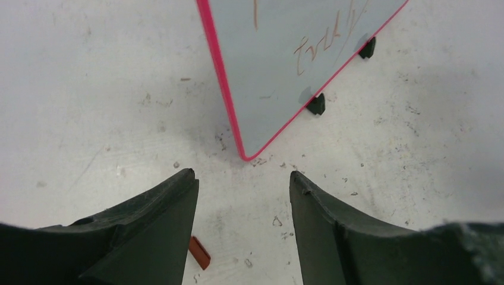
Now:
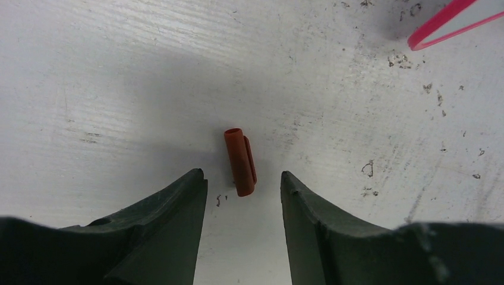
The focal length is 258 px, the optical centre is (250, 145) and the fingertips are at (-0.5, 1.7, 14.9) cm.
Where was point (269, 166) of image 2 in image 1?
[214, 247]
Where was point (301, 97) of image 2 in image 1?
[214, 203]
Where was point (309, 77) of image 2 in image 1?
[214, 192]
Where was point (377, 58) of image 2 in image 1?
[245, 166]
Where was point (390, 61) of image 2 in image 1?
[253, 164]
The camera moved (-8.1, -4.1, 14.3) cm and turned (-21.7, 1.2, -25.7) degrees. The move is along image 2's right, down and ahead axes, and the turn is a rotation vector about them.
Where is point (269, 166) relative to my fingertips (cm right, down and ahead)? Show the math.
Match in image 1: (214, 247)
Lens distortion: small
With the camera's turn undone = (214, 247) rotated by (21.7, -1.2, 25.7) degrees = (193, 123)
Parallax in x = 193 - 269 = -76 px
Pixels from centre = 193 - 250 = -57 px
Depth = (focal length × move right - pixels from centre × move ahead) / parallax = (258 × (-8.1) - (-57) × 14.3) / (-76) = (-2089.8 - (-815.1)) / (-76) = -1274.7 / (-76) = 16.8 cm
Right of the camera = (x - centre x) × depth / focal length = (269 - 250) × 16.8 / 258 = 1.2 cm
Down from the camera = (y - centre y) × depth / focal length = (166 - 145) × 16.8 / 258 = 1.4 cm
From the fingertips = (right, down, depth) - fingertips = (1.2, 1.4, 16.8) - (-0.5, 1.7, 14.9) = (1.7, -0.3, 1.9) cm
Between the fingers? maybe
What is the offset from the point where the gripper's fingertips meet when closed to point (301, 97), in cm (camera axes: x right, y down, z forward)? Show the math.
Match in image 1: (214, 203)
Lens distortion: small
With the camera's turn undone = (214, 203) rotated by (21.7, -1.2, 25.7) degrees = (209, 85)
Parallax in x = 209 - 301 = -92 px
Pixels from centre = 209 - 250 = -41 px
Depth = (focal length × move right - pixels from centre × move ahead) / parallax = (258 × (-8.1) - (-41) × 14.3) / (-92) = (-2089.8 - (-586.3)) / (-92) = -1503.5 / (-92) = 16.3 cm
Right of the camera = (x - centre x) × depth / focal length = (301 - 250) × 16.3 / 258 = 3.2 cm
Down from the camera = (y - centre y) × depth / focal length = (97 - 145) × 16.3 / 258 = -3.0 cm
From the fingertips = (right, down, depth) - fingertips = (3.2, -3.0, 16.3) - (-0.5, 1.7, 14.9) = (3.7, -4.7, 1.4) cm
Between the fingers? no
